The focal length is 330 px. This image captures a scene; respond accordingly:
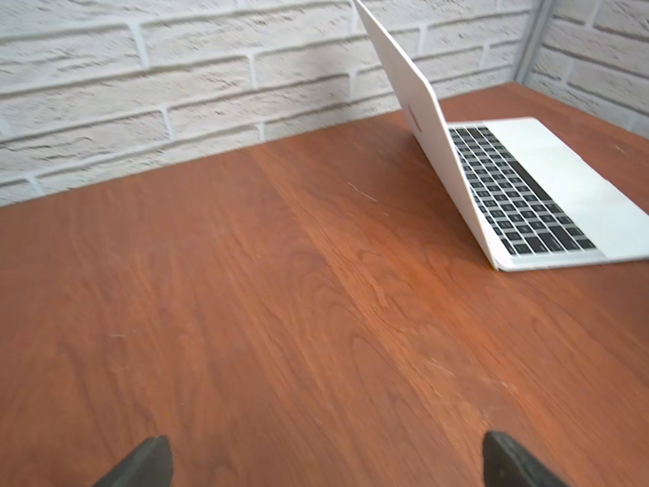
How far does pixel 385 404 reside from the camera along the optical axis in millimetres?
248

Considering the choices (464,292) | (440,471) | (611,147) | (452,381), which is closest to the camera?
(440,471)

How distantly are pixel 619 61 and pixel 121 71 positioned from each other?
30.99 inches

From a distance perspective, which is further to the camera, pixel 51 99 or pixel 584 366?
pixel 51 99

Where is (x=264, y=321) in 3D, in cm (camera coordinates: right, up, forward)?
(-5.4, -6.7, 30.0)

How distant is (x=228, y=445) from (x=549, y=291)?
1.033 feet

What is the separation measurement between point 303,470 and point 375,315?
0.132 m

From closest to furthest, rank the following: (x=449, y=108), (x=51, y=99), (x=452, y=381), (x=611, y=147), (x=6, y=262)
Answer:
(x=452, y=381) < (x=6, y=262) < (x=51, y=99) < (x=611, y=147) < (x=449, y=108)

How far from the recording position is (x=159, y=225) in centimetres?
39.5

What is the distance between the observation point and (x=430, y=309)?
307 millimetres

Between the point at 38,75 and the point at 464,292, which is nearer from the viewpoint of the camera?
the point at 464,292

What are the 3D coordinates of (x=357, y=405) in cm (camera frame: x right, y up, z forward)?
(2.5, -11.6, 24.8)

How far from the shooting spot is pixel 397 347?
28.0 cm

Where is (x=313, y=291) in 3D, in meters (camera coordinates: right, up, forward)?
(-0.010, -0.045, 0.323)

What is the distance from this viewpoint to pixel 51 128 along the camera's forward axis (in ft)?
1.346

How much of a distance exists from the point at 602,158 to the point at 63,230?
2.398 ft

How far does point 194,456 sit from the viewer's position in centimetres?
22.5

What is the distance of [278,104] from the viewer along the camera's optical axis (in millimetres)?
525

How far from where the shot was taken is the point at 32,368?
0.893 feet

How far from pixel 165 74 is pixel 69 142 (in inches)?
5.72

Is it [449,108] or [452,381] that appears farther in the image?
[449,108]

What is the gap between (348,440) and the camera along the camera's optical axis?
9.12 inches

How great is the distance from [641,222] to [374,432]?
397mm
